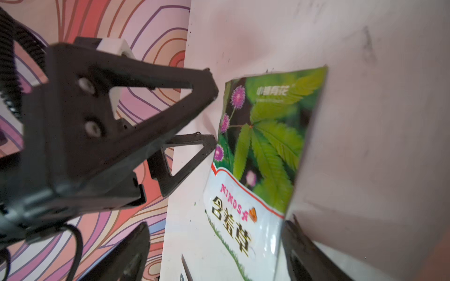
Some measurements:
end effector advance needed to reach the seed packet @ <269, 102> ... 5.7 centimeters
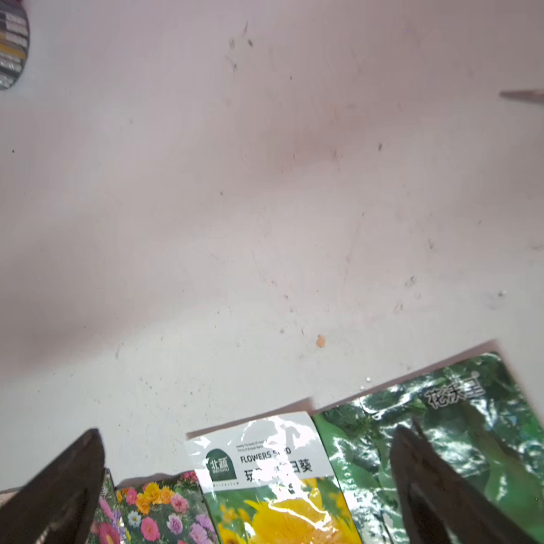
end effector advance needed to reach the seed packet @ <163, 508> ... 8.6 centimeters
